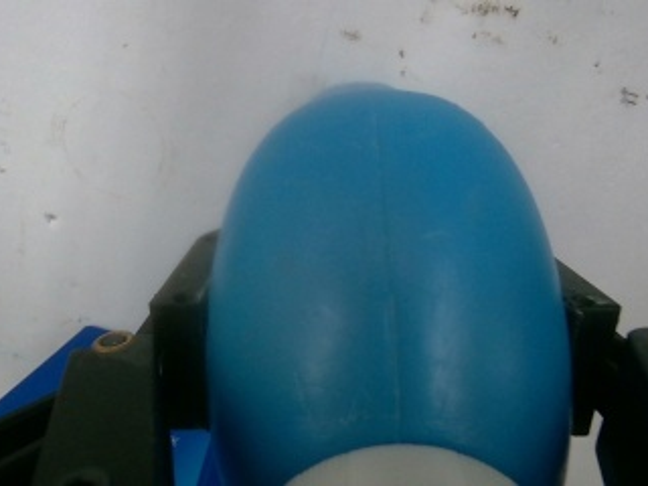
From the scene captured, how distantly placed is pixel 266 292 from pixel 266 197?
0.058ft

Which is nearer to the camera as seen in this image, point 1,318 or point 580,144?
point 580,144

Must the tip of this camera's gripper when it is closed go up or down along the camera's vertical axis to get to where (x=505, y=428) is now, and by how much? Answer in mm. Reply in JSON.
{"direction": "down", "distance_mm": 19}

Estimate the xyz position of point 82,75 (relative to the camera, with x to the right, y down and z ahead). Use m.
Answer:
(-0.113, -0.078, 0.203)

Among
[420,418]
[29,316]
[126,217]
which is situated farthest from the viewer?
[29,316]

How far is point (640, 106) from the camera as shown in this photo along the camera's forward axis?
0.197 meters

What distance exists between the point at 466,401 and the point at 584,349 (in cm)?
3.1

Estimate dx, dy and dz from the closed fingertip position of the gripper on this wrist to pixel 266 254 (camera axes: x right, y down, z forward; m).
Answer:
(-0.018, -0.006, -0.041)

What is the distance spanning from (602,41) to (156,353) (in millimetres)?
215

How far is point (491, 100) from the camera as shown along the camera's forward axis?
198 mm

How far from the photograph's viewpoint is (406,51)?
0.193 m

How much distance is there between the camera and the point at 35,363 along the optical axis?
0.837 feet

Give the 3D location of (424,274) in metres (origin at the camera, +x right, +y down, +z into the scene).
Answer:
(0.015, 0.005, 0.068)

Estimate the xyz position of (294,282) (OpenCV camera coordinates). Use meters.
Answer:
(-0.005, 0.006, 0.069)

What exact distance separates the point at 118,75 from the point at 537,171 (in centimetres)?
20.1

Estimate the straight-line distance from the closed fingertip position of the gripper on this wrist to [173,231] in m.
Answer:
0.141

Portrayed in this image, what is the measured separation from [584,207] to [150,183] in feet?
0.695

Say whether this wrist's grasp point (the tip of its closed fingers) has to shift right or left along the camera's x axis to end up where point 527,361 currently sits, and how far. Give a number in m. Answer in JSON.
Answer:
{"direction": "right", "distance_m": 0.023}

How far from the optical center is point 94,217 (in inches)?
8.85

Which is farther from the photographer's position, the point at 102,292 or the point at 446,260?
the point at 102,292

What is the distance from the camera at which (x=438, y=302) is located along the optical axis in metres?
0.067

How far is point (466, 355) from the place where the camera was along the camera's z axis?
0.065 meters

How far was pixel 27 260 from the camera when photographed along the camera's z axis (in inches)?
9.21

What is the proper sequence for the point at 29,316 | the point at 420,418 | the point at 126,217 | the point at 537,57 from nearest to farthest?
the point at 420,418, the point at 537,57, the point at 126,217, the point at 29,316

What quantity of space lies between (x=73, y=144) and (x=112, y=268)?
2.59 inches

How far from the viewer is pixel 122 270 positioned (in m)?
0.233

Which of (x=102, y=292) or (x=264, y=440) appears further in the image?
(x=102, y=292)
